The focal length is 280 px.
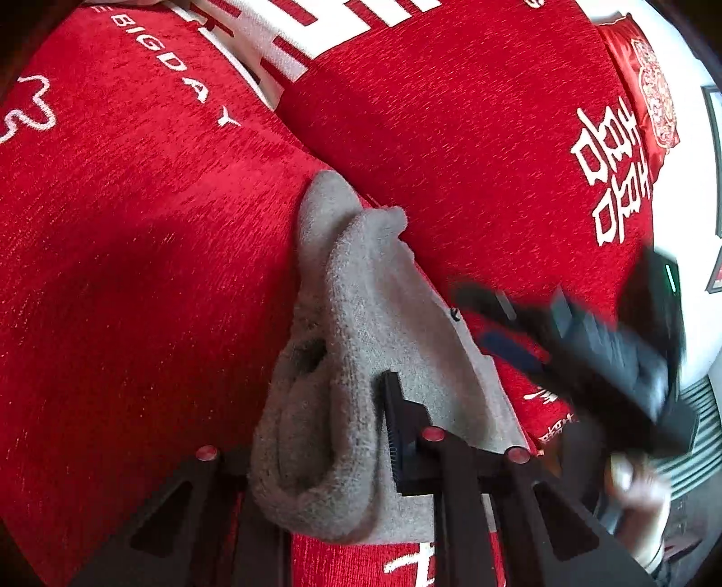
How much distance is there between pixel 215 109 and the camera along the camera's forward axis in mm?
161

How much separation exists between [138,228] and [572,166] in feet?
1.502

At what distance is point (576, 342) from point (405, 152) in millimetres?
262

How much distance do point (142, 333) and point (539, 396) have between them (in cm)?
72.9

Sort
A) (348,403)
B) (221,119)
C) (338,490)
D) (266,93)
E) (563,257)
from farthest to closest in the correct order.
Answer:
(563,257), (266,93), (221,119), (348,403), (338,490)

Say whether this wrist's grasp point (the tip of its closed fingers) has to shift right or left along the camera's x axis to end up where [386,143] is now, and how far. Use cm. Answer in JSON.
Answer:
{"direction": "right", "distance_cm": 2.5}

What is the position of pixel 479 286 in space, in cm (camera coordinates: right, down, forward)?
(6.4, -1.2, 14.5)

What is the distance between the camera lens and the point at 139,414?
0.207ft

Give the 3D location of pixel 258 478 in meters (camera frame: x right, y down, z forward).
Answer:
(-0.029, 0.047, 0.062)

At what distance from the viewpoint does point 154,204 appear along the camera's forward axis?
0.335 feet

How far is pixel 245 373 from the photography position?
0.333ft

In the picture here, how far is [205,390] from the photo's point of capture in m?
0.085

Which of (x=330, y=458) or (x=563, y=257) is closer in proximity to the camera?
(x=330, y=458)

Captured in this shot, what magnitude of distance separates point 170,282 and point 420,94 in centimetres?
29.4

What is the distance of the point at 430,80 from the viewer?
0.737 feet

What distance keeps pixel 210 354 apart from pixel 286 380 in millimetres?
31

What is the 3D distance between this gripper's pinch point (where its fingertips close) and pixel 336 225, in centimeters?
10.4

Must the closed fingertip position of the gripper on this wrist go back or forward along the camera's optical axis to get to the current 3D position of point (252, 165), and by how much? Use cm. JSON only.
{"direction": "forward", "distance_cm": 6.1}

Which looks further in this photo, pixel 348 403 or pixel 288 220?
pixel 288 220

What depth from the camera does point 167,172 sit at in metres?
0.114

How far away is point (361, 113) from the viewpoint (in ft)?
0.795

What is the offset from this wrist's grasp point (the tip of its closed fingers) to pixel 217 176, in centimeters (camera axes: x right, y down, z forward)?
(-9.5, -12.1, 2.0)

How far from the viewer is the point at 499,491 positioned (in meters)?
0.062

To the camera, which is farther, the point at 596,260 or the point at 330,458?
the point at 596,260

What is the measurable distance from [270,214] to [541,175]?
1.070ft

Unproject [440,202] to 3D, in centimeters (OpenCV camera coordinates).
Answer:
(9.1, -12.5, 30.4)

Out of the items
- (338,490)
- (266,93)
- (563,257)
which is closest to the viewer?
(338,490)
